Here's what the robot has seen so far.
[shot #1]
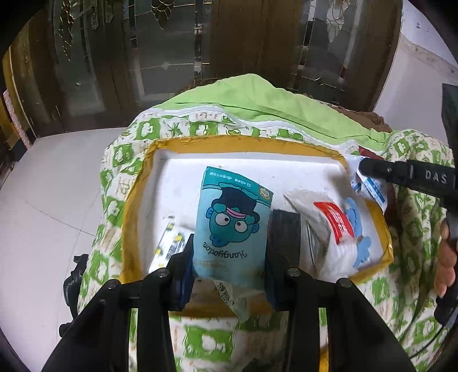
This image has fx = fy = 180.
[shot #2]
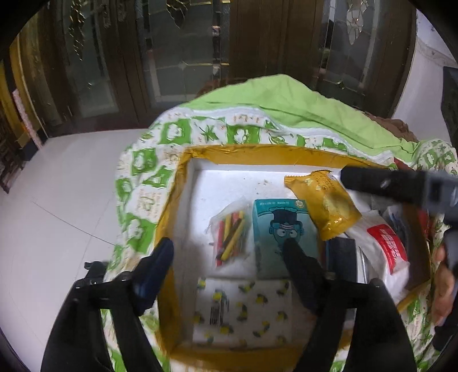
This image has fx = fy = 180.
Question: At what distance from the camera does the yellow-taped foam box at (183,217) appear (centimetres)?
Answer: 15.9 centimetres

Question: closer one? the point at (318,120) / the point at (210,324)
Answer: the point at (210,324)

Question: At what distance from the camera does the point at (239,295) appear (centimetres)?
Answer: 11.0 centimetres

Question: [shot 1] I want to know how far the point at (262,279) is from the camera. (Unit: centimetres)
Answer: 9.1 centimetres

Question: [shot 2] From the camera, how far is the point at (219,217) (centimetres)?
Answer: 16.1 centimetres

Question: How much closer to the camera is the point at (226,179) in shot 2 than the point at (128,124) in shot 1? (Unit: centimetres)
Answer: 88.7 centimetres

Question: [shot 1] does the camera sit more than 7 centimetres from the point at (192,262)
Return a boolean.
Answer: true

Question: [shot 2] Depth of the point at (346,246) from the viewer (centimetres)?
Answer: 13.1 centimetres

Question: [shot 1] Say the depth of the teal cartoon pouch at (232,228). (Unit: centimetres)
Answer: 9.7 centimetres

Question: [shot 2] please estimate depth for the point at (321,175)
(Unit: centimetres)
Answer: 16.9 centimetres

